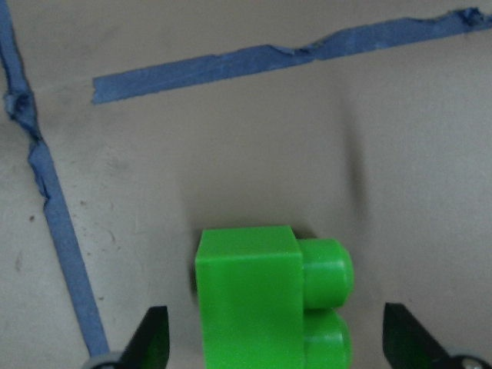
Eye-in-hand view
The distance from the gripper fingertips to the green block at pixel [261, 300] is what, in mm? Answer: 37
